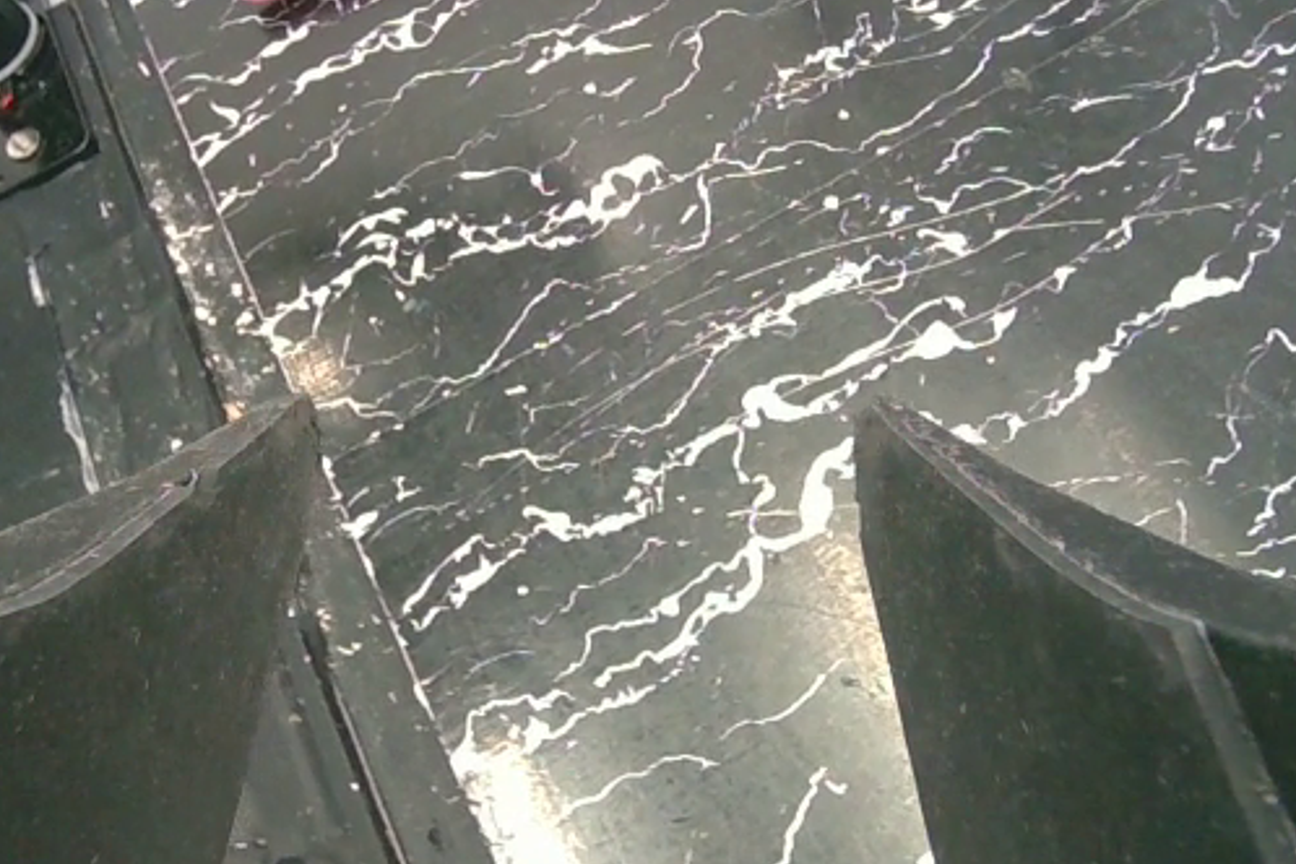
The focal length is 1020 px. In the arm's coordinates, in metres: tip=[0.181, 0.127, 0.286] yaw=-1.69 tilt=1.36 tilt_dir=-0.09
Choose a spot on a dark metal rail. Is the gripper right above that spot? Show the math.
Dark metal rail: pixel (149, 303)
Spot straight below the gripper: (704, 676)
Offset right in the picture ≈ -0.269 m
Offset up in the picture ≈ 0.182 m
Picture right, in the arm's axes = (cos(yaw), sin(yaw)) = (cos(-1.69), sin(-1.69)) = (-0.119, -0.993)
Picture up, in the arm's axes = (-sin(yaw), cos(yaw)) = (0.993, -0.119)
Move = offset right × picture right + offset up × picture up = -0.269 × (-0.119, -0.993) + 0.182 × (0.993, -0.119) = (0.213, 0.245) m
New position = tip + move = (0.181, 0.127) + (0.213, 0.245) = (0.394, 0.372) m
Length of the move = √(0.213² + 0.245²) = 0.325 m
Lined up (within 0.02 m)? 0.325 ≥ 0.02, so no
